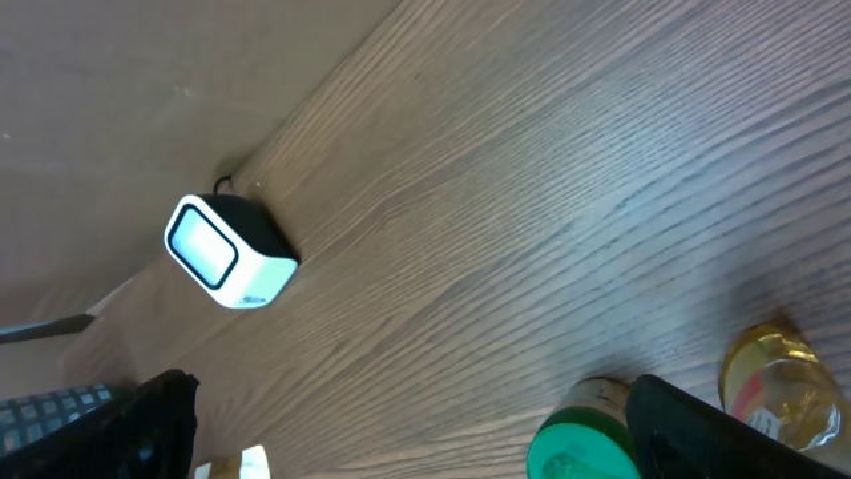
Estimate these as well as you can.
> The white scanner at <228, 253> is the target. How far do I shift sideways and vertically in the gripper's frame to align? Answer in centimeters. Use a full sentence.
The alignment correction needed for the white scanner at <228, 253> in the end effector's frame is 20.3 centimeters to the left and 12.9 centimeters down.
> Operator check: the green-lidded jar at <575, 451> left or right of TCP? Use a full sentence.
The green-lidded jar at <575, 451> lies to the gripper's right.
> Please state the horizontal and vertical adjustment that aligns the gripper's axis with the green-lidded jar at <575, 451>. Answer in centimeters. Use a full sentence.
The in-plane displacement from the gripper axis to the green-lidded jar at <575, 451> amounts to 8.7 centimeters to the right and 14.2 centimeters down.
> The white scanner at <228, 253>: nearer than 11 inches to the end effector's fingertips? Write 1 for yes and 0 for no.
0
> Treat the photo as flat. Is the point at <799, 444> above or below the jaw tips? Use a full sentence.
In the photo, the point at <799, 444> is below the jaw tips.
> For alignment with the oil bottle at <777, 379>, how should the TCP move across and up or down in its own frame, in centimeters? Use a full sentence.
The alignment correction needed for the oil bottle at <777, 379> in the tool frame is 17.2 centimeters to the right and 7.8 centimeters down.
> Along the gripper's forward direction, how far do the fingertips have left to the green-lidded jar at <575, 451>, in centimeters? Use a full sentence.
The approach depth from the fingertips to the green-lidded jar at <575, 451> is about 10.1 centimeters.
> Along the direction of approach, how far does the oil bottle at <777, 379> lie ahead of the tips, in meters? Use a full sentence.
Along where the gripper points, the separation between its tips and the oil bottle at <777, 379> is 0.090 meters.
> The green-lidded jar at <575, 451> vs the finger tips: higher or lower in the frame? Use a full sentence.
In the frame, the green-lidded jar at <575, 451> appears lower than the finger tips.
